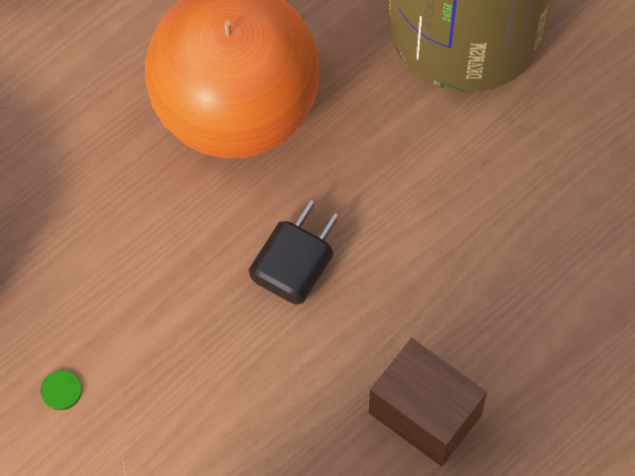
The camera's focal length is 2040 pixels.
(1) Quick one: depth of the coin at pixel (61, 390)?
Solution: 90.9 centimeters
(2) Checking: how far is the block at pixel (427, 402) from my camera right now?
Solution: 87.0 centimeters
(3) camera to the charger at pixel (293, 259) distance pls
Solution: 91.5 centimeters
